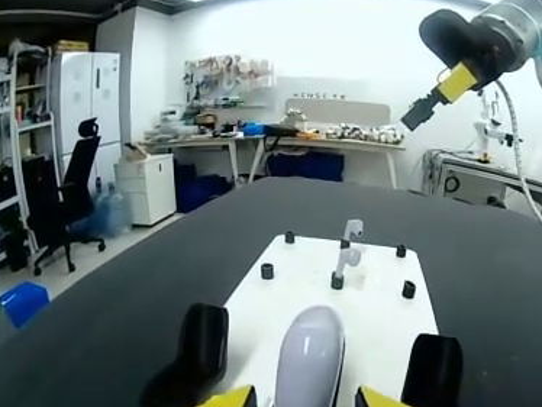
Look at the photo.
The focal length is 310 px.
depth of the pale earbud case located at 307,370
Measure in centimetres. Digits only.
10
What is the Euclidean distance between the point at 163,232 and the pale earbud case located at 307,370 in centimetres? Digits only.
35
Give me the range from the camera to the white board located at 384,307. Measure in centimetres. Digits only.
21
